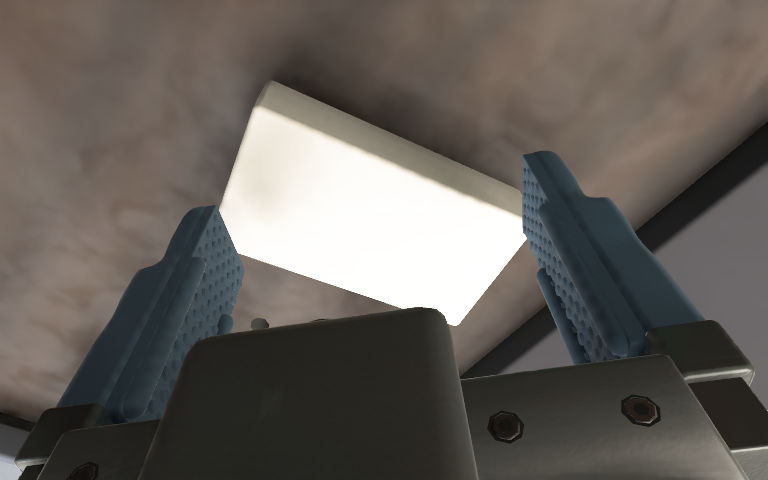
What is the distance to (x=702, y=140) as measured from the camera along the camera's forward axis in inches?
7.66

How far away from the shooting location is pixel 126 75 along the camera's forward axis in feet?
0.569

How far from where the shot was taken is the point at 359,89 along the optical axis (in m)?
0.179

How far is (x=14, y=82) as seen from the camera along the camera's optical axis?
0.174 m

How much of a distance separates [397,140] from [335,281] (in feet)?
0.199

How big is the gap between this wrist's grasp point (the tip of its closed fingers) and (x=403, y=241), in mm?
30

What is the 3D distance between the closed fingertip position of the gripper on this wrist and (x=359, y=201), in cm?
1.8

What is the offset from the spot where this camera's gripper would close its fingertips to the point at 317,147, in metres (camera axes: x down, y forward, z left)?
(-0.023, 0.004, 0.019)

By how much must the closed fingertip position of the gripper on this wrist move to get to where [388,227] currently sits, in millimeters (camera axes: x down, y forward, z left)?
(3, 23, -5)

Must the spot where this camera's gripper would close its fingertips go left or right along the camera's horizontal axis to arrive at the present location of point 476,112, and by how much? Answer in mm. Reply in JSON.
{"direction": "right", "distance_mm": 39}

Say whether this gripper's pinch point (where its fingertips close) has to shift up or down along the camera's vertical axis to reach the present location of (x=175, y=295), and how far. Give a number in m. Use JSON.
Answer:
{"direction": "down", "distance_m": 0.021}

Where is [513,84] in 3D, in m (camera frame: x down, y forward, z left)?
(-0.057, 0.179, -0.048)

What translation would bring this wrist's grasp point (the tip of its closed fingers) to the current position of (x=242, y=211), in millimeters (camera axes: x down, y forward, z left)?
(-3, 17, 48)

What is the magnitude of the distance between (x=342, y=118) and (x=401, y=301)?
0.078 meters

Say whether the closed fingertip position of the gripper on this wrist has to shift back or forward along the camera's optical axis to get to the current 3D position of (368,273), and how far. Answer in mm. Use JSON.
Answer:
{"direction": "forward", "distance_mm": 36}

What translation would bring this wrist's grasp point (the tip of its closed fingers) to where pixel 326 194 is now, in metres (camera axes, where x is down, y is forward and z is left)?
(-0.008, 0.014, 0.017)

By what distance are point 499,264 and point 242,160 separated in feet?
0.342

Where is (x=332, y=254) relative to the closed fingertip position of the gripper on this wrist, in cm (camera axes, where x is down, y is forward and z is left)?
(1.3, 3.0, 1.6)

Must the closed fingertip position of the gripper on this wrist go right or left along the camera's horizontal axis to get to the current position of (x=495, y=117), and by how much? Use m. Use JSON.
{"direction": "right", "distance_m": 0.046}

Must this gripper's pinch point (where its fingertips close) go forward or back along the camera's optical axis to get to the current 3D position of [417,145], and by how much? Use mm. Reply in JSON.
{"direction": "forward", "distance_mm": 32}
